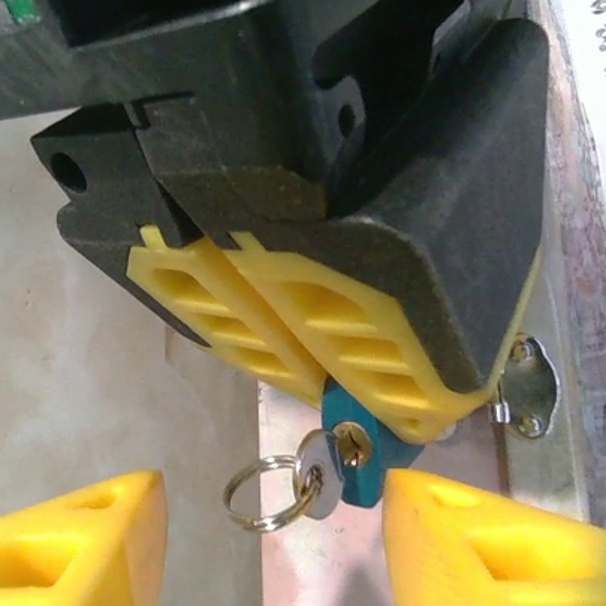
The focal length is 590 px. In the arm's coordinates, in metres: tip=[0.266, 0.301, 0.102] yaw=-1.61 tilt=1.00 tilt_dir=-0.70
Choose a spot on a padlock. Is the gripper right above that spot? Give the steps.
Padlock: at (359, 428)
Spot straight below the gripper: (276, 499)
Error right in the picture ≈ 0.014 m
Error up in the picture ≈ 0.012 m
Picture right, in the arm's axes = (cos(yaw), sin(yaw)) = (cos(-1.61), sin(-1.61)) = (-0.039, -0.999)
Picture up, in the arm's axes = (-sin(yaw), cos(yaw)) = (0.999, -0.039)
Move = error right × picture right + error up × picture up = 0.014 × (-0.039, -0.999) + 0.012 × (0.999, -0.039) = (0.011, -0.014) m
Target = tip + move = (0.266, 0.301) + (0.011, -0.014) = (0.277, 0.287) m
Length of the move = √(0.011² + (-0.014)²) = 0.018 m
Lined up (within 0.02 m)? 0.018 < 0.02, so yes
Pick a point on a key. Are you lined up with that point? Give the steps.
Key: at (313, 481)
Spot straight below the gripper: (276, 499)
Error right in the picture ≈ 0.006 m
Error up in the picture ≈ 0.002 m
Picture right, in the arm's axes = (cos(yaw), sin(yaw)) = (cos(-1.61), sin(-1.61)) = (-0.039, -0.999)
Picture up, in the arm's axes = (-sin(yaw), cos(yaw)) = (0.999, -0.039)
Move = error right × picture right + error up × picture up = 0.006 × (-0.039, -0.999) + 0.002 × (0.999, -0.039) = (0.002, -0.006) m
Target = tip + move = (0.266, 0.301) + (0.002, -0.006) = (0.268, 0.295) m
Length of the move = √(0.002² + (-0.006)²) = 0.006 m
Lined up (within 0.02 m)? 0.006 < 0.02, so yes
